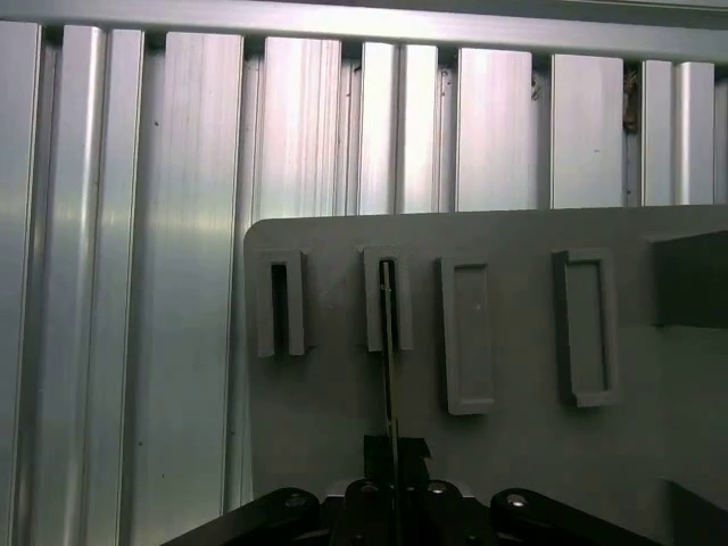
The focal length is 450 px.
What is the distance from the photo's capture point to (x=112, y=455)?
0.173 m

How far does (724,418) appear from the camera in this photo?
0.176 m

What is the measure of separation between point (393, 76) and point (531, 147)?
0.064 metres

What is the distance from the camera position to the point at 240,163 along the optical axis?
0.182 meters

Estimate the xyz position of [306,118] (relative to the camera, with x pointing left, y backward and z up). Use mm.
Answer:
(23, -182, 65)

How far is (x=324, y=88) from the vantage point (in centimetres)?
18.3

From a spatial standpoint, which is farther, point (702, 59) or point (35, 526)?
point (702, 59)

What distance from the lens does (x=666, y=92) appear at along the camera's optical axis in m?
0.190

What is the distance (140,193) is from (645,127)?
21.1 centimetres

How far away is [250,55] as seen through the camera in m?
0.186

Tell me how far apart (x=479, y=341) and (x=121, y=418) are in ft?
0.461

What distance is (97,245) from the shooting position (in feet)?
0.579

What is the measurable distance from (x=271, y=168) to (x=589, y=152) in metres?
0.132

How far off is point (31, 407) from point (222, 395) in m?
0.074

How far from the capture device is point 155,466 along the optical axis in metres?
0.174

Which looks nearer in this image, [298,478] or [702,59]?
[298,478]

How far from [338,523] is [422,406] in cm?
7.9

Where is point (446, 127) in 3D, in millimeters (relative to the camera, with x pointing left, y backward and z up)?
(-35, -186, 63)

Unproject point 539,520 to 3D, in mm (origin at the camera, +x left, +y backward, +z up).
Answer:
(-39, -98, -53)

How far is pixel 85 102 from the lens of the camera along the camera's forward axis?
0.178 metres
